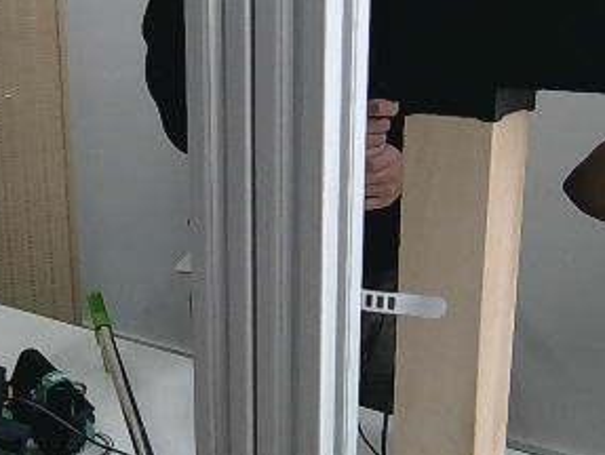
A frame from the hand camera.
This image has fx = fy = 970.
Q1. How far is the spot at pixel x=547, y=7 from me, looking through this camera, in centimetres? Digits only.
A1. 89.6

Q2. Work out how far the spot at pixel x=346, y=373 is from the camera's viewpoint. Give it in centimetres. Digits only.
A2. 37.7

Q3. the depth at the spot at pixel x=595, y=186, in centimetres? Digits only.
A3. 154.7

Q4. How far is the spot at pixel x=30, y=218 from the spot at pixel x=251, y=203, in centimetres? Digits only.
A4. 225.9

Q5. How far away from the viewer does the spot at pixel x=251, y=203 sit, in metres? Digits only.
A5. 0.362

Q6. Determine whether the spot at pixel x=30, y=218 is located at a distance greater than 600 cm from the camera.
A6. No

